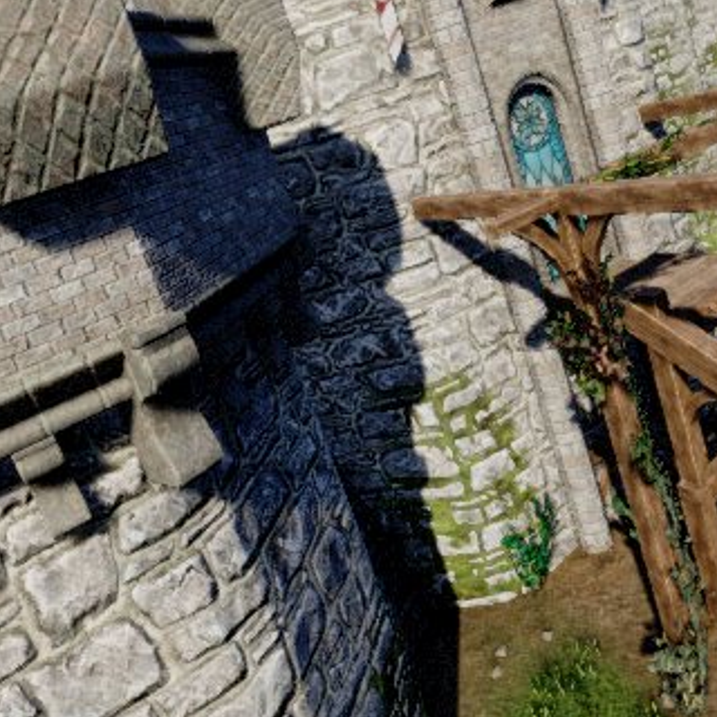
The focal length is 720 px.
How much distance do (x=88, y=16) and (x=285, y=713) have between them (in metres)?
6.57

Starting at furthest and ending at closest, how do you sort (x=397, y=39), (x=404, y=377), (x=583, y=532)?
(x=583, y=532) → (x=404, y=377) → (x=397, y=39)

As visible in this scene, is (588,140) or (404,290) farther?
(588,140)

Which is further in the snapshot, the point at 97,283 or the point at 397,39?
the point at 397,39

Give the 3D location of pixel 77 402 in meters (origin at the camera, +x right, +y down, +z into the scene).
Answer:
(-2.18, 0.30, 5.75)

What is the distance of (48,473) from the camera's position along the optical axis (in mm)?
5805

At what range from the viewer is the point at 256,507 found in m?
7.59

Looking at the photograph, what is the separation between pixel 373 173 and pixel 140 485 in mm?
6946

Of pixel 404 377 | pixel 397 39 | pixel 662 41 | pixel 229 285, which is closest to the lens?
pixel 229 285

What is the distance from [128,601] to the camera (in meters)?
6.61

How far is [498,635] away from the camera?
1366cm

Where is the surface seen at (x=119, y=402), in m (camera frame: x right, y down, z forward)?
(-1.89, 0.31, 5.87)

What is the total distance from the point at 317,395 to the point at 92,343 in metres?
8.04

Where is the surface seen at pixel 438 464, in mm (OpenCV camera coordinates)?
(1479, 1867, 13481)

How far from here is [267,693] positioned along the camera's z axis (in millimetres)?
7458

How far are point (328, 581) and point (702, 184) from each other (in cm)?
600

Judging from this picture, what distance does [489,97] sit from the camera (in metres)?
12.2

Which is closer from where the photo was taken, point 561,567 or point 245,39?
point 245,39

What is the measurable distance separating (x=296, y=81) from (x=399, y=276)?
4901 mm

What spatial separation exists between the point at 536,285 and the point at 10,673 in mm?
9529

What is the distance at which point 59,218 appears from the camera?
5.42m

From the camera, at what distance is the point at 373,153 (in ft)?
37.8

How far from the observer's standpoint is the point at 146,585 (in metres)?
6.66
